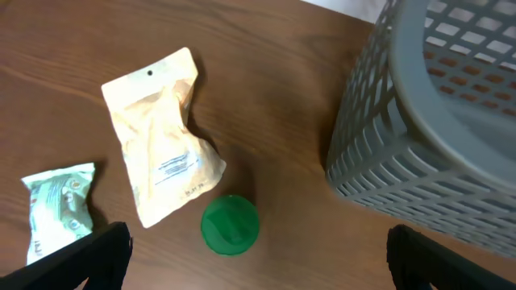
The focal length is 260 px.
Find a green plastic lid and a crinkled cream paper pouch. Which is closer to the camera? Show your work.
Green plastic lid: at (230, 225), depth ≈ 28.7 cm
Crinkled cream paper pouch: at (162, 137), depth ≈ 36.1 cm
Depths: 28.7 < 36.1
Closer: green plastic lid
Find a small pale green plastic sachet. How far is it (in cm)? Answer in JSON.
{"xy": [59, 211], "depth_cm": 30.1}
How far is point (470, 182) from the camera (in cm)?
17.1
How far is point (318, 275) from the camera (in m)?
0.356
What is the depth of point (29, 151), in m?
0.367
